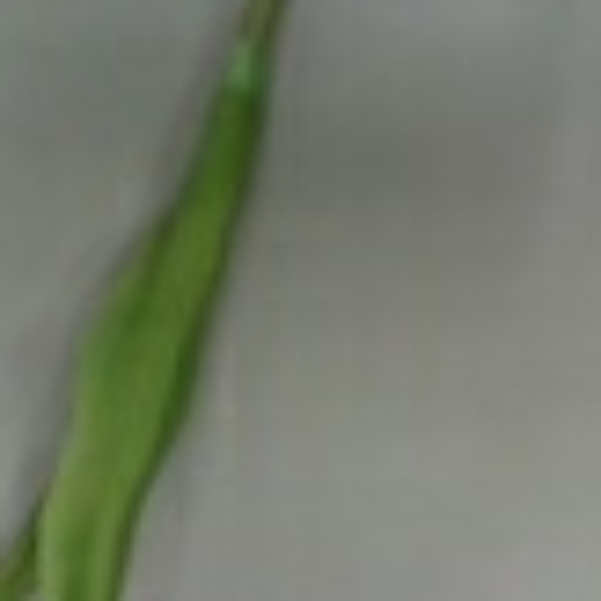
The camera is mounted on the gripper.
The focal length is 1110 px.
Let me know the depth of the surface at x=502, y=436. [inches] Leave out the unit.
8.1
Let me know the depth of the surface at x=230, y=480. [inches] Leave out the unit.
8.3
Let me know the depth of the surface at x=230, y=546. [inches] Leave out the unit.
8.6
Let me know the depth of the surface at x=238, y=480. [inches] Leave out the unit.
8.3
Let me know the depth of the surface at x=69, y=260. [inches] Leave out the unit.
7.7
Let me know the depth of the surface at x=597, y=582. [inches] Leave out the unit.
8.6
